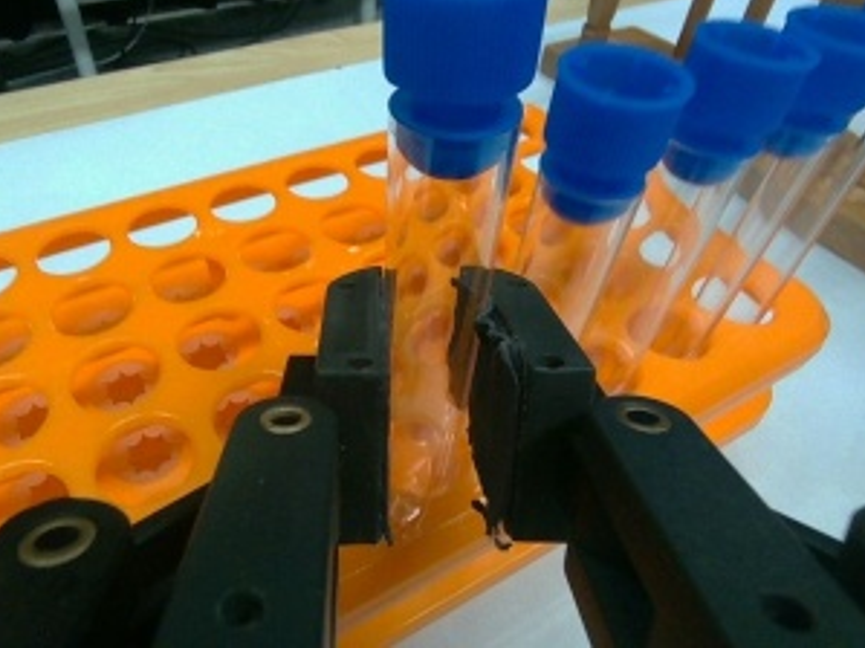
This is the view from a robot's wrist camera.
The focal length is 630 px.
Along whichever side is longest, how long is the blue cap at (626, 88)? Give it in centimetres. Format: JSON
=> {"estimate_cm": 2}
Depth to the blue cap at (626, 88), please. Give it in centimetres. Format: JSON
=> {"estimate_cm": 8}
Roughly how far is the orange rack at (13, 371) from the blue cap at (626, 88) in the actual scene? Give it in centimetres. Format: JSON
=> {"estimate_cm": 12}
